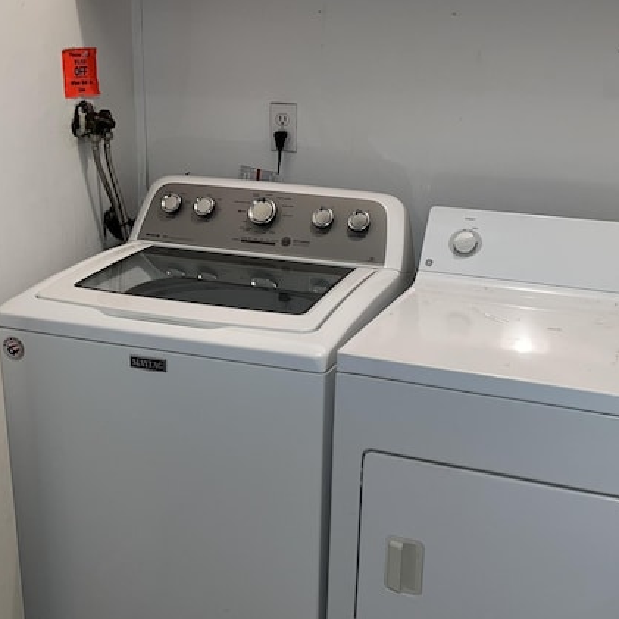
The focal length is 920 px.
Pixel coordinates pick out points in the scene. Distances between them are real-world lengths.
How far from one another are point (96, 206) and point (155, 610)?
974 millimetres

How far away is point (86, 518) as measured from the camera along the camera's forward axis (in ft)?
6.17

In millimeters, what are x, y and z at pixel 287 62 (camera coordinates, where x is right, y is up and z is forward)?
(-54, 609, 2311)

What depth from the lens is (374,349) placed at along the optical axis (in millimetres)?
1626

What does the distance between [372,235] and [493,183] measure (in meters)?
0.34

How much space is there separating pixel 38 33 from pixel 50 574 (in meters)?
1.14

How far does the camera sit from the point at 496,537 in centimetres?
158

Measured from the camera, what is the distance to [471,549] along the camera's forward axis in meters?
1.60

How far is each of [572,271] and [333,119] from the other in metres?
0.72

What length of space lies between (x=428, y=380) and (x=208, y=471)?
0.48 meters

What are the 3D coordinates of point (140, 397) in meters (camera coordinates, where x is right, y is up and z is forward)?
(-0.32, -0.17, 1.76)

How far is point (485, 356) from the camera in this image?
5.25 feet

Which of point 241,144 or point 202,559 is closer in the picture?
point 202,559

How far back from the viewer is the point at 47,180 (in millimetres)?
2051

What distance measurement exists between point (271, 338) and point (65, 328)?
41 centimetres

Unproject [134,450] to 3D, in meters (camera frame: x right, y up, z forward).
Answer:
(-0.34, -0.28, 1.79)

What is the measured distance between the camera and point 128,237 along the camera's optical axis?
237 centimetres

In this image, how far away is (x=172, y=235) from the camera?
2.24 metres

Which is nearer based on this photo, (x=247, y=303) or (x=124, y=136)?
(x=247, y=303)

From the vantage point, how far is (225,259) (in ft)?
7.11

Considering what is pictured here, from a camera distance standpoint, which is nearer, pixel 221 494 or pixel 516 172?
pixel 221 494
